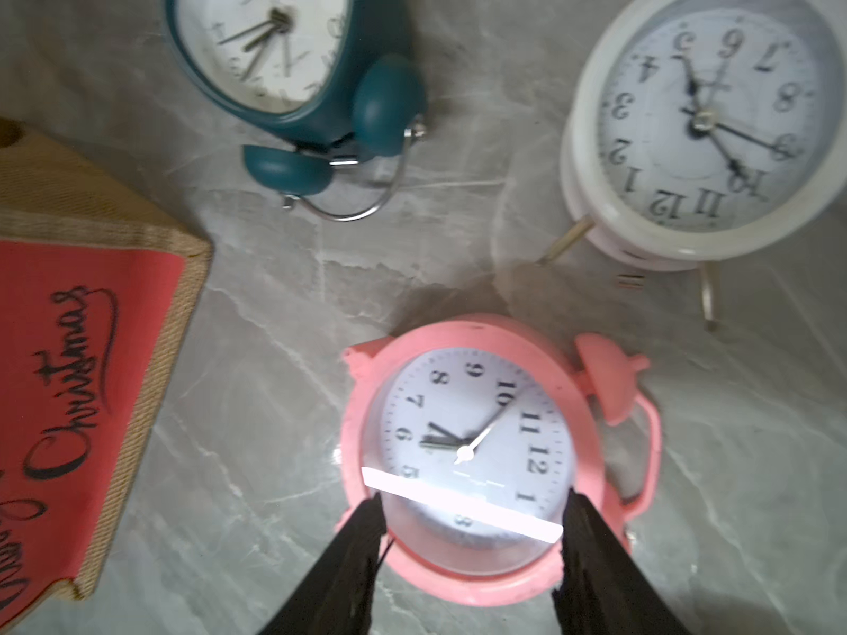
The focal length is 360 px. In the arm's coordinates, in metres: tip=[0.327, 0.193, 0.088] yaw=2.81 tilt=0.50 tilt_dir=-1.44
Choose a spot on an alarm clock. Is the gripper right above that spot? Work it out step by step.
Alarm clock: pixel (468, 435)
Where the gripper would land: (494, 451)
Gap right in the picture ≈ -0.010 m
Gap up in the picture ≈ 0.005 m
Picture right, in the arm's axes = (cos(yaw), sin(yaw)) = (cos(2.81), sin(2.81)) = (-0.946, 0.326)
Picture up, in the arm's axes = (-sin(yaw), cos(yaw)) = (-0.326, -0.946)
Move = gap right × picture right + gap up × picture up = -0.010 × (-0.946, 0.326) + 0.005 × (-0.326, -0.946) = (0.008, -0.008) m
Target = tip + move = (0.327, 0.193) + (0.008, -0.008) = (0.335, 0.185) m
Length of the move = √(0.008² + (-0.008)²) = 0.011 m
Lined up (within 0.02 m)? 0.011 < 0.02, so yes
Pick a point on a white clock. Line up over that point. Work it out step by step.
White clock: pixel (729, 98)
Where the gripper would land: (494, 451)
Gap right in the picture ≈ 0.075 m
Gap up in the picture ≈ 0.116 m
Picture right, in the arm's axes = (cos(yaw), sin(yaw)) = (cos(2.81), sin(2.81)) = (-0.946, 0.326)
Picture up, in the arm's axes = (-sin(yaw), cos(yaw)) = (-0.326, -0.946)
Move = gap right × picture right + gap up × picture up = 0.075 × (-0.946, 0.326) + 0.116 × (-0.326, -0.946) = (-0.109, -0.085) m
Target = tip + move = (0.327, 0.193) + (-0.109, -0.085) = (0.218, 0.108) m
Length of the move = √((-0.109)² + (-0.085)²) = 0.138 m
Lined up to begin with (within 0.02 m)? 0.138 ≥ 0.02, so no
